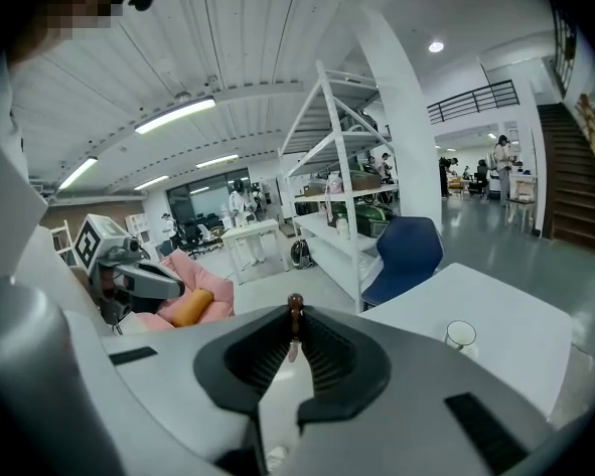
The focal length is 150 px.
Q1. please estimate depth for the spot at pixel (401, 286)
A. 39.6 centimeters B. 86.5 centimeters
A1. B

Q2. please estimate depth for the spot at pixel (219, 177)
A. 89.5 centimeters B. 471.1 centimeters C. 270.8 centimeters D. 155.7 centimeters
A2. B

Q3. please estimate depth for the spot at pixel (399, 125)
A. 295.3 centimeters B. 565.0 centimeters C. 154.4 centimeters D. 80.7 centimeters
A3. D

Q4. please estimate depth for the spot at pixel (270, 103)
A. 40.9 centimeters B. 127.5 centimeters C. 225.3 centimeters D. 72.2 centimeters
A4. C

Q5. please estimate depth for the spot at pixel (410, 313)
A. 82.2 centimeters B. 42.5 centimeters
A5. B

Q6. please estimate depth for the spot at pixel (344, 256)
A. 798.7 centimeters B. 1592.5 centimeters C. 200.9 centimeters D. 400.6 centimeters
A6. C

